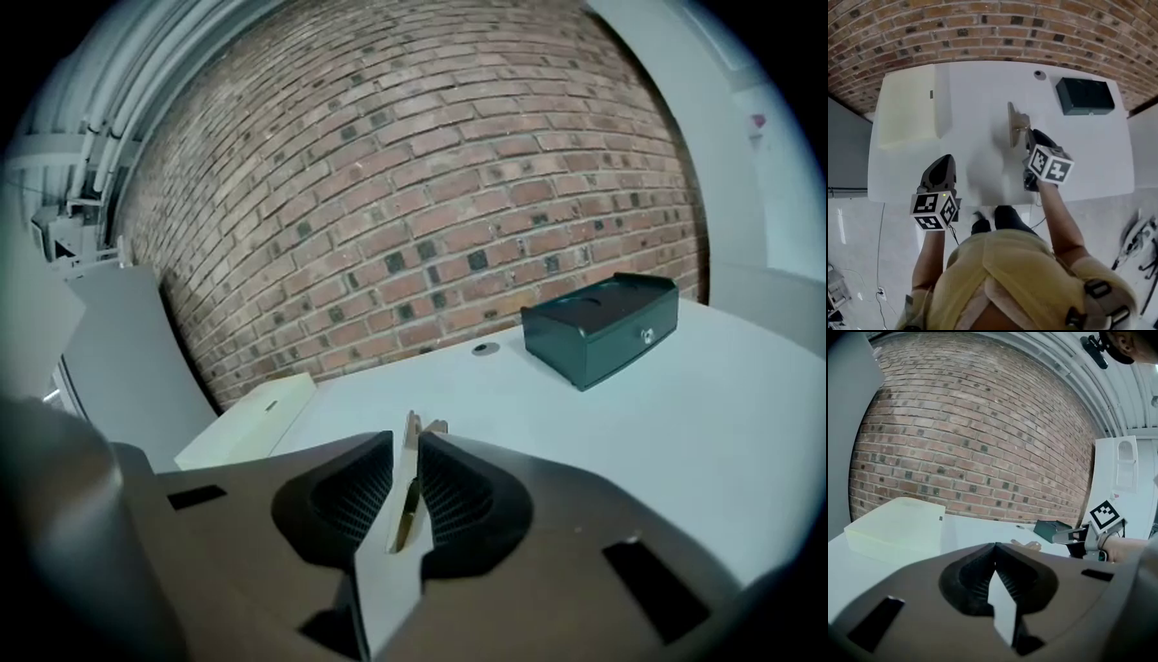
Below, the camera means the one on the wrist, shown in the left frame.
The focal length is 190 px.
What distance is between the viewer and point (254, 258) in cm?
46.8

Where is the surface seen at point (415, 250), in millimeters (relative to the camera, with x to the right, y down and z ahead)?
(16, -191, 426)

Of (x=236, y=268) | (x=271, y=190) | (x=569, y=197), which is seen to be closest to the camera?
(x=569, y=197)

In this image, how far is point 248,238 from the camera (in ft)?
1.478

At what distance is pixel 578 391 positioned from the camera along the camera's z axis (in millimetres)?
192

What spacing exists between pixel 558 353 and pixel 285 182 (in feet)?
2.315

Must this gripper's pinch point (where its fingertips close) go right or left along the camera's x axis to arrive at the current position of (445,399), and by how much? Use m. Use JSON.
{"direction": "right", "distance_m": 0.067}

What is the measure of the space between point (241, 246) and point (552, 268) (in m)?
0.867

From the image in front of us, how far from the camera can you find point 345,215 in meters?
0.414

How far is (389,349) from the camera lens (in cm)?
51.1

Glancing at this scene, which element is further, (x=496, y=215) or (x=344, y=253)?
(x=344, y=253)

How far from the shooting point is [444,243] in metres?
0.413

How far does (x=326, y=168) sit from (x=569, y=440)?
673mm

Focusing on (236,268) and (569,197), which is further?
(236,268)

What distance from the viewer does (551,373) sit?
0.798 feet

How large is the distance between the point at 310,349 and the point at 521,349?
21.22 inches

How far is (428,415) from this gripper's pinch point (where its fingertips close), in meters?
0.185

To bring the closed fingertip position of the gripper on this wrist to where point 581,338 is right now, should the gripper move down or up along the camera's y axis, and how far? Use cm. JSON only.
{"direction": "up", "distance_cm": 4.8}

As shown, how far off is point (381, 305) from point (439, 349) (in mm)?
179

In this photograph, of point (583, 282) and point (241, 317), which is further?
point (241, 317)

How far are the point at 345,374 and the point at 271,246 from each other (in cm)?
42.4

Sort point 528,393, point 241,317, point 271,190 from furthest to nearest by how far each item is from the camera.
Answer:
point 241,317, point 271,190, point 528,393

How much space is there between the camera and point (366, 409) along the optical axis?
0.343 metres

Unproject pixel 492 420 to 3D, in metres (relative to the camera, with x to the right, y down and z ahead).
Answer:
(0.105, 0.109, 0.221)

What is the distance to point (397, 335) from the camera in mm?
496

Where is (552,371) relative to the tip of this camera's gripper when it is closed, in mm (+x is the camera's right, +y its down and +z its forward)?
(218, 2, 137)

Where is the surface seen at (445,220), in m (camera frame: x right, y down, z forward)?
(0.085, -0.253, 0.397)
